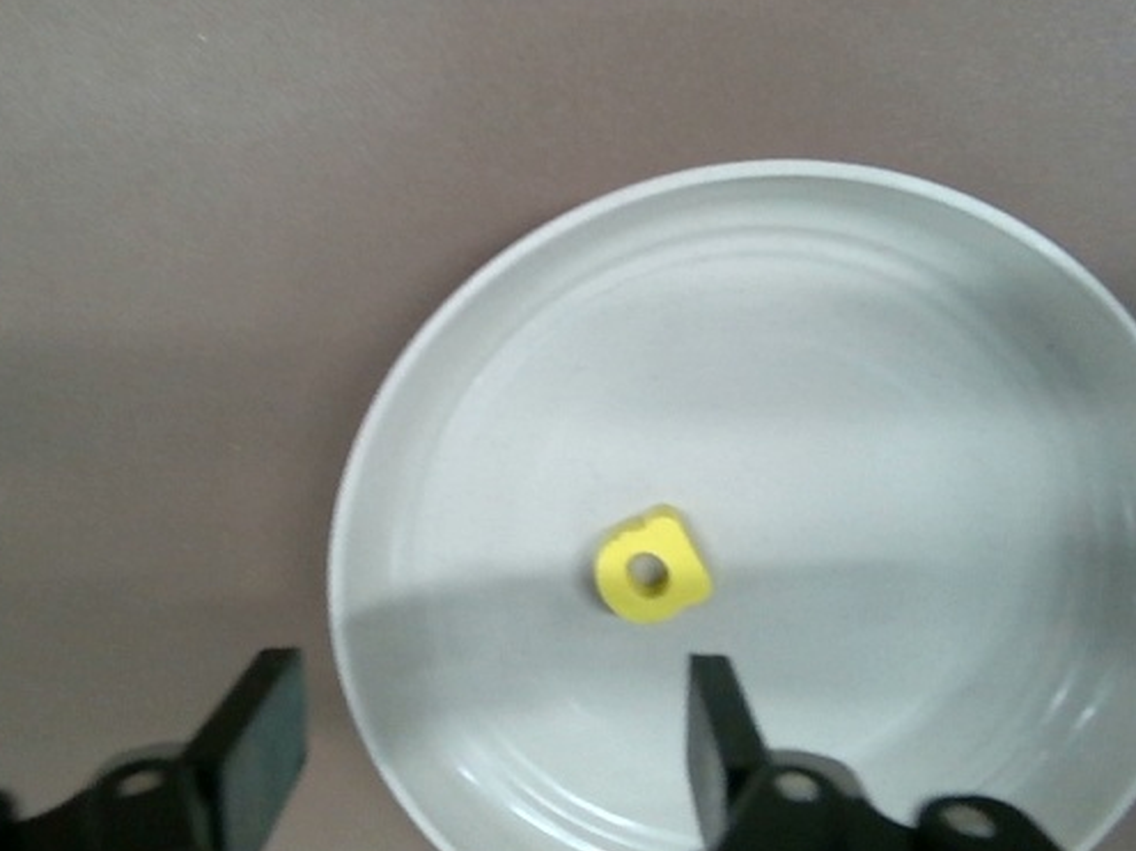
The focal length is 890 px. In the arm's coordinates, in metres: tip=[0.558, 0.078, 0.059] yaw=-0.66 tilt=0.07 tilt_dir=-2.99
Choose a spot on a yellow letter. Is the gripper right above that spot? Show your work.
Yellow letter: pixel (646, 570)
Spot straight below the gripper: (523, 571)
Offset right in the picture: about 0.030 m
Offset up in the picture: about 0.000 m
Picture right, in the arm's axes = (cos(yaw), sin(yaw)) = (cos(-0.66), sin(-0.66)) = (0.790, -0.613)
Picture up, in the arm's axes = (-sin(yaw), cos(yaw)) = (0.613, 0.790)
Move = offset right * picture right + offset up * picture up = 0.030 * (0.790, -0.613) + 0.000 * (0.613, 0.790) = (0.024, -0.018) m
New position = tip + move = (0.558, 0.078) + (0.024, -0.018) = (0.582, 0.060) m
Distance to move = sqrt(0.024^2 + (-0.018)^2) = 0.030 m
Lined up (within 0.02 m)? 0.030 >= 0.02, so no
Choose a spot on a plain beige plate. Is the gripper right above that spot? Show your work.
Plain beige plate: pixel (1015, 370)
Spot straight below the gripper: (523, 571)
Offset right in the picture: about 0.113 m
Offset up in the picture: about 0.051 m
Picture right, in the arm's axes = (cos(yaw), sin(yaw)) = (cos(-0.66), sin(-0.66)) = (0.790, -0.613)
Picture up, in the arm's axes = (-sin(yaw), cos(yaw)) = (0.613, 0.790)
Move = offset right * picture right + offset up * picture up = 0.113 * (0.790, -0.613) + 0.051 * (0.613, 0.790) = (0.121, -0.029) m
New position = tip + move = (0.558, 0.078) + (0.121, -0.029) = (0.679, 0.049) m
Distance to move = sqrt(0.121^2 + (-0.029)^2) = 0.124 m
Lined up (within 0.02 m)? 0.124 >= 0.02, so no
